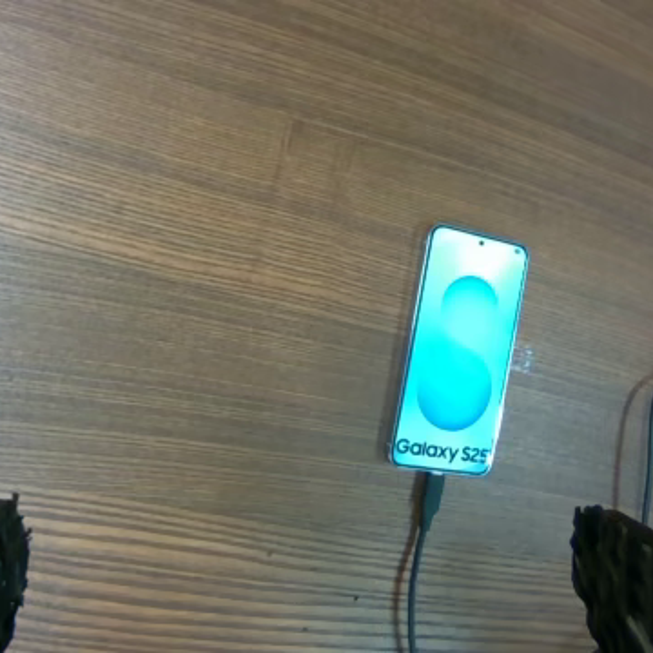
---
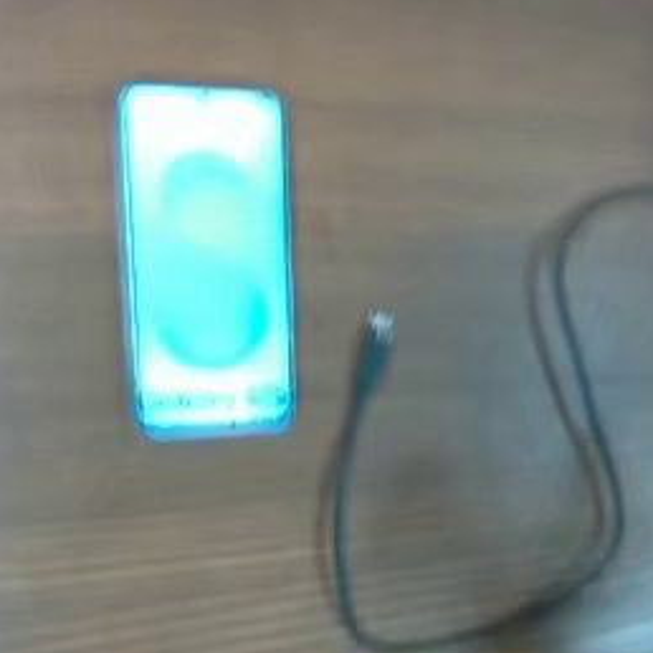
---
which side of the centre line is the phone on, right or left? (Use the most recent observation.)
left
